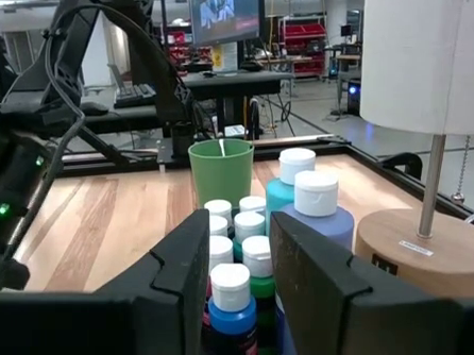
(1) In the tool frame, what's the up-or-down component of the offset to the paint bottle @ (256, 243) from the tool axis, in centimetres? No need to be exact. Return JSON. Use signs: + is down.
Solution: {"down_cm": 9}
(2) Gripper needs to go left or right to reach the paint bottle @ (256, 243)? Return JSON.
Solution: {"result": "right"}
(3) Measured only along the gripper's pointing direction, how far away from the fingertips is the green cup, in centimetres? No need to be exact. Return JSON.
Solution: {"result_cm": 30}
